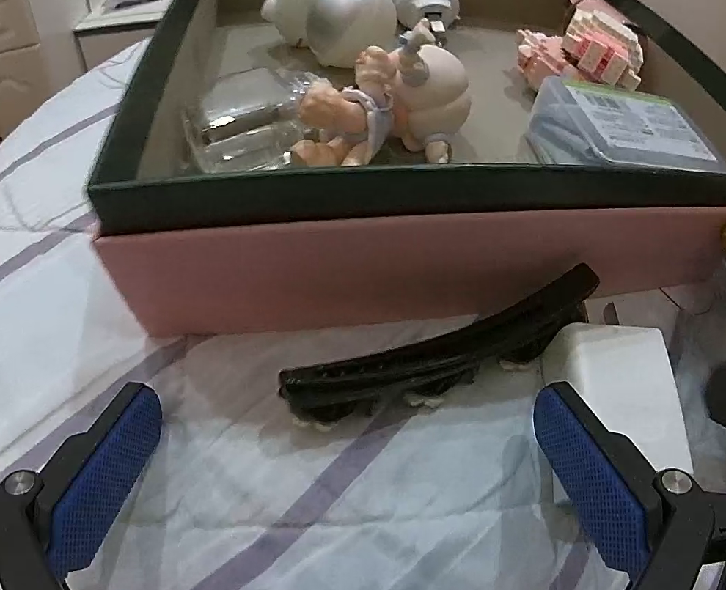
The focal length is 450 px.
Looking at this photo, what's the depth of the point at [409, 440], in centimeters? -> 11.6
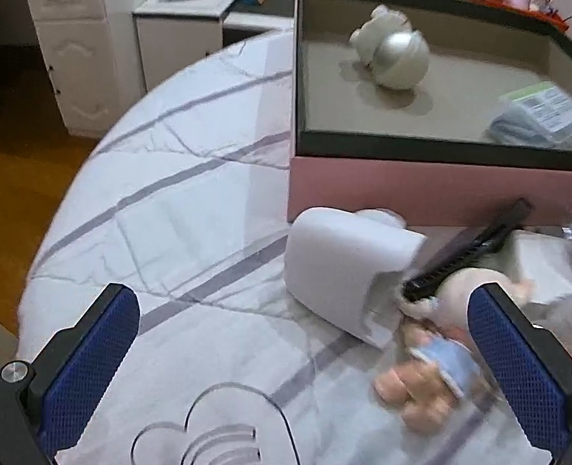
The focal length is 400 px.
Looking at this photo, what's the depth of the point at [109, 7], in centimeters? -> 91.2
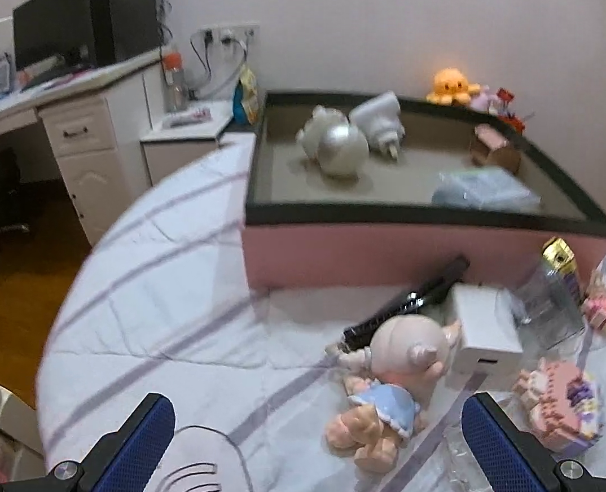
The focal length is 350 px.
Looking at this photo, what's the depth of the point at [218, 96], in centimeters? -> 138.3
